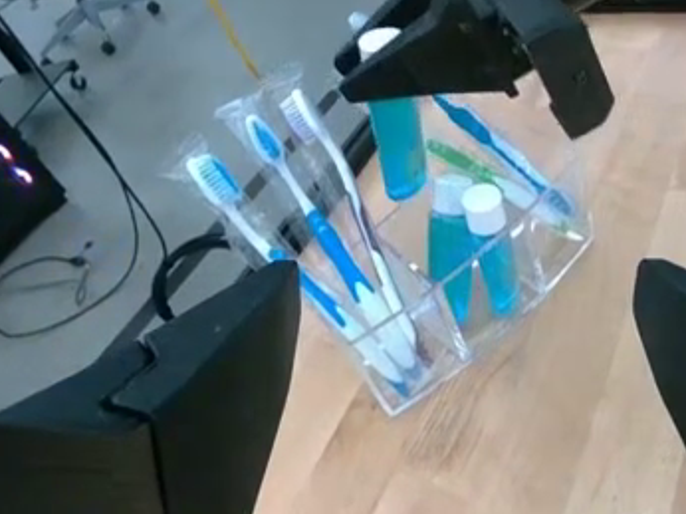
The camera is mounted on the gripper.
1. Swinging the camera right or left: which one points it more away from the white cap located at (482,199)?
Left.
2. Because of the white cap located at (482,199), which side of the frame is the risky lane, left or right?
Right.
